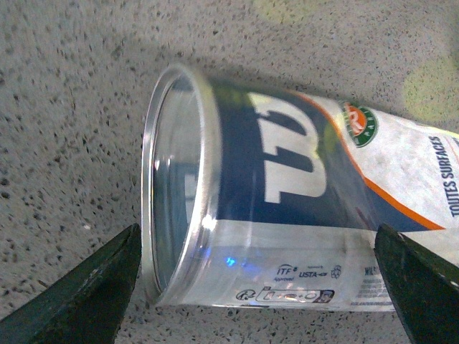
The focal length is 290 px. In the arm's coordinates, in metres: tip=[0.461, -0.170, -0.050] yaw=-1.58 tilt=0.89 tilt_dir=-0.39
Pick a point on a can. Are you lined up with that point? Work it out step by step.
Can: at (265, 209)
Spot straight below the gripper: (254, 236)
Error right in the picture ≈ -0.008 m (as if seen from straight overhead; perspective puts the point's pixel right of the landing spot)
Error up in the picture ≈ 0.006 m
Picture right, in the arm's axes = (cos(yaw), sin(yaw)) = (cos(-1.58), sin(-1.58)) = (-0.009, -1.000)
Picture up, in the arm's axes = (-sin(yaw), cos(yaw)) = (1.000, -0.009)
Move = error right × picture right + error up × picture up = -0.008 × (-0.009, -1.000) + 0.006 × (1.000, -0.009) = (0.006, 0.008) m
Target = tip + move = (0.461, -0.170) + (0.006, 0.008) = (0.467, -0.162) m
Length of the move = √(0.006² + 0.008²) = 0.010 m
Lined up (within 0.02 m)? 0.010 < 0.02, so yes
